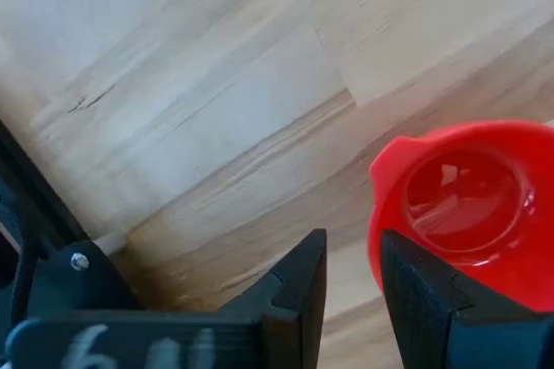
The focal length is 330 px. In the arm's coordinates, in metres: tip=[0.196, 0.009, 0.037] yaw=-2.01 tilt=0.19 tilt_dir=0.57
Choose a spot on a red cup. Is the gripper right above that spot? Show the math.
Red cup: pixel (499, 191)
Going straight down, the gripper lands at: (365, 200)
Error right in the picture: about 0.056 m
Error up in the picture: about 0.010 m
Picture right, in the arm's axes = (cos(yaw), sin(yaw)) = (cos(-2.01), sin(-2.01)) = (-0.425, -0.905)
Picture up, in the arm's axes = (-sin(yaw), cos(yaw)) = (0.905, -0.425)
Move = error right * picture right + error up * picture up = 0.056 * (-0.425, -0.905) + 0.010 * (0.905, -0.425) = (-0.015, -0.055) m
Target = tip + move = (0.196, 0.009) + (-0.015, -0.055) = (0.181, -0.046) m
Distance to move = sqrt((-0.015)^2 + (-0.055)^2) = 0.057 m
Lined up (within 0.02 m)? 0.057 >= 0.02, so no
